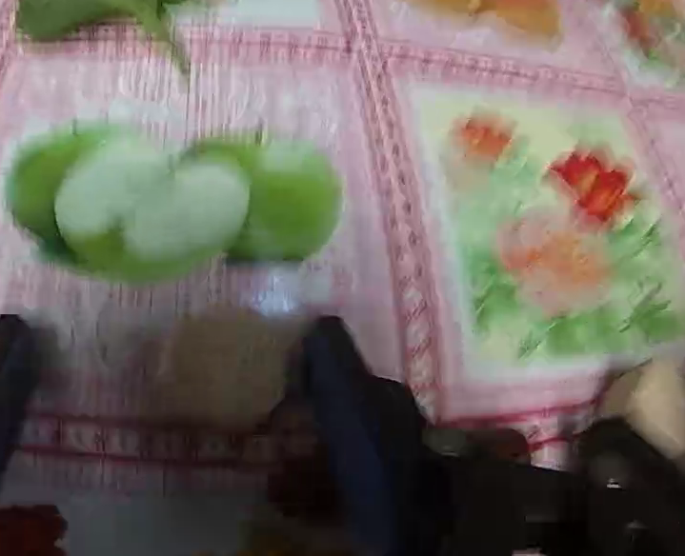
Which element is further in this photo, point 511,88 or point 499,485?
point 511,88

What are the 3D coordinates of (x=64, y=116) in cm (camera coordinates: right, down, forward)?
(-7.6, -4.4, 14.5)

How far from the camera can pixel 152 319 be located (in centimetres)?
12.6

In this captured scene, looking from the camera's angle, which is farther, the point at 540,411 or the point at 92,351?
the point at 540,411

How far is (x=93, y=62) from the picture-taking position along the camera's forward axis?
0.514 feet

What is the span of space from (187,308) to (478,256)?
0.258 feet

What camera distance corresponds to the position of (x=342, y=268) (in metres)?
0.14

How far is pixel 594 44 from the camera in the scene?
0.764ft

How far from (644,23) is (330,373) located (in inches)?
10.51

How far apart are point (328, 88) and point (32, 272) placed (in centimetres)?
10.2

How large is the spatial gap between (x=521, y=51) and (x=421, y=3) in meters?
0.04

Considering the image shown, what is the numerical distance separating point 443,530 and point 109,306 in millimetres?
89

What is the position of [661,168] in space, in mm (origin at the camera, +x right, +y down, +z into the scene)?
(127, -34, 203)

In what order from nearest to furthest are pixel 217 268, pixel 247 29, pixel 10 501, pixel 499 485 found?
pixel 499 485 → pixel 10 501 → pixel 217 268 → pixel 247 29

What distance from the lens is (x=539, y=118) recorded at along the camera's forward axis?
0.637 ft

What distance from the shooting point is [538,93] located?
0.660 ft

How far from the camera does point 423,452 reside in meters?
0.08

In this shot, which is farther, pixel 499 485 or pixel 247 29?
pixel 247 29

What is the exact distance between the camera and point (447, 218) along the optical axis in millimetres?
161

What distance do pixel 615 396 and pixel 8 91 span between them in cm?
18.8

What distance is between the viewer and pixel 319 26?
18.7 centimetres

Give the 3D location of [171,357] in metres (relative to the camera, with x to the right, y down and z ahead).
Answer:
(-0.033, 0.016, 0.111)

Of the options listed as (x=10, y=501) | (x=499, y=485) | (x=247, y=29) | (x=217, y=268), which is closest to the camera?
(x=499, y=485)
